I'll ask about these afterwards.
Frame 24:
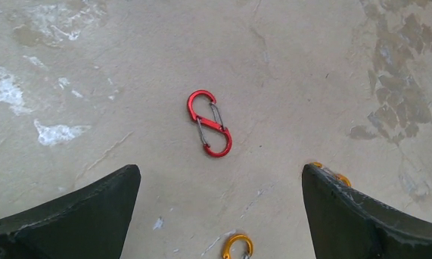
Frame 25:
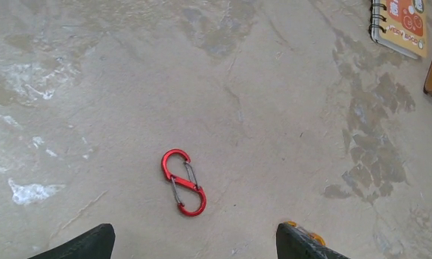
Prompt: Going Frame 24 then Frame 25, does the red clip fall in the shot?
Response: yes

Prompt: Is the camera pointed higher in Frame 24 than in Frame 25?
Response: no

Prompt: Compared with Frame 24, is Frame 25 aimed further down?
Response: no

